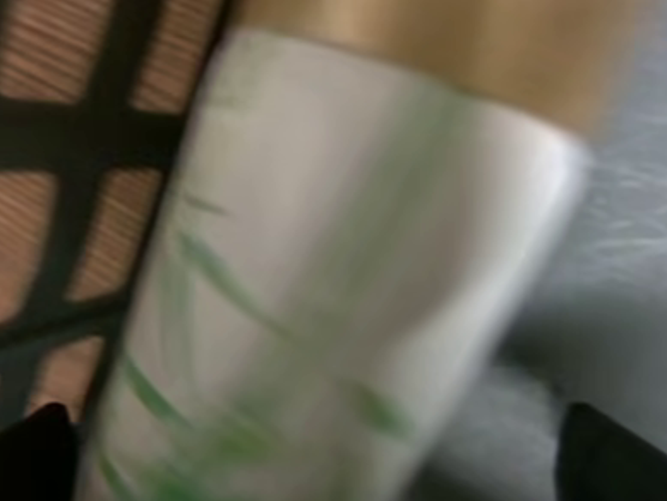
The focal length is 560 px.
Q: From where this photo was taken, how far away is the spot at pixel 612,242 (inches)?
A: 3.9
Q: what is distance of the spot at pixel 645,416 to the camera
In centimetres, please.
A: 10.5
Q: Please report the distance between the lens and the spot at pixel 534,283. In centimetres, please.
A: 10.6
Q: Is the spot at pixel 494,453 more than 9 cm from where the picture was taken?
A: Yep
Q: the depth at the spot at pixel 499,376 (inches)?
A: 4.4
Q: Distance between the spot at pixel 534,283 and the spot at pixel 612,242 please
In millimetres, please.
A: 15
